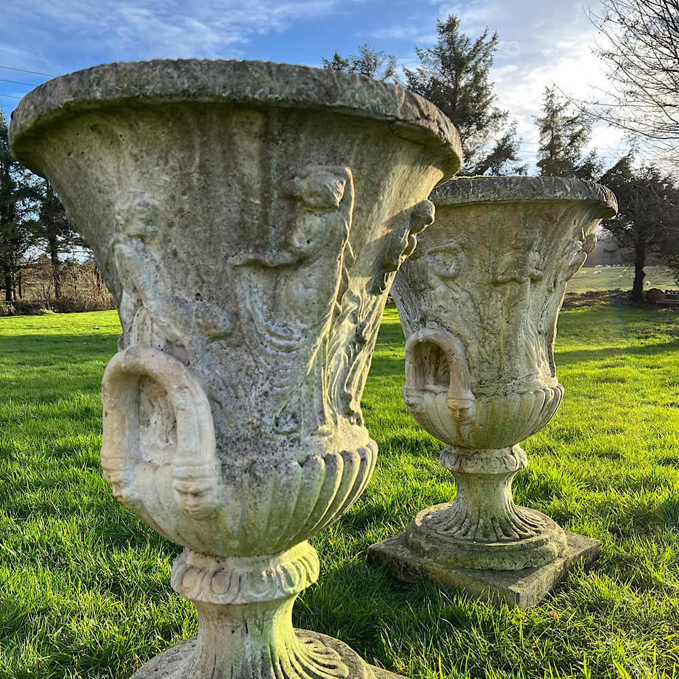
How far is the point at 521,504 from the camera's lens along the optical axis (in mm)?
3699

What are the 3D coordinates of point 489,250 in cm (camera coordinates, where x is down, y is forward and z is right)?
(-39, 256, 65)

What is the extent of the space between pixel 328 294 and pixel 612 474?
3.46m

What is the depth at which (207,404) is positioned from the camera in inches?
55.8

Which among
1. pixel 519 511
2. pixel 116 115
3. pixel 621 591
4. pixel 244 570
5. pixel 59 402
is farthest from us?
pixel 59 402

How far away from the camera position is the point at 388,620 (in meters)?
2.46

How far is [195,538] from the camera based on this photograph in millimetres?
1522

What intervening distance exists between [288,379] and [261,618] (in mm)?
728

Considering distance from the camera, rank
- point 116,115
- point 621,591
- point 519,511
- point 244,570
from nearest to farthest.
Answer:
1. point 116,115
2. point 244,570
3. point 621,591
4. point 519,511

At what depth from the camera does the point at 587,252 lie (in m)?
2.95

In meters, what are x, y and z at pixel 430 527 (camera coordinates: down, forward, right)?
(0.96, 2.99, 0.46)

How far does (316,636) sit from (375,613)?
50 cm

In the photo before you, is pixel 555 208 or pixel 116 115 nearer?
pixel 116 115

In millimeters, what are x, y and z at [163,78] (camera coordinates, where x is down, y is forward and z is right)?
(-542, 1220, -365)

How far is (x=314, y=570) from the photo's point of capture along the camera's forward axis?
68.9 inches

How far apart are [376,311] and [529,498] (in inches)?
98.4

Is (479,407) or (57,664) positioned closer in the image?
(57,664)

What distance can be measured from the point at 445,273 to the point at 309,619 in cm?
159

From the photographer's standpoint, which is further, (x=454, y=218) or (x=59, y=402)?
(x=59, y=402)

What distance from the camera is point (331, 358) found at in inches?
63.4

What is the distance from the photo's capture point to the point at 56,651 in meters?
2.23

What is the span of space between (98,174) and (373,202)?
2.29 feet

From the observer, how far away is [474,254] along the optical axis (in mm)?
2570
